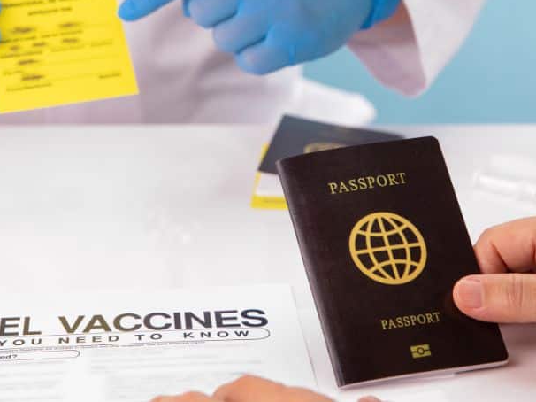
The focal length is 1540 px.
Input: Can I get the width of the black passport at (387, 260)? Answer in centimeters.
Output: 8.9
Input: Tell me the distance between the camera and the black passport at (387, 260). Answer in centimeters.
Output: 82.4
Input: real length of the black passport at (387, 260)? Answer in centimeters.
Output: 13.0
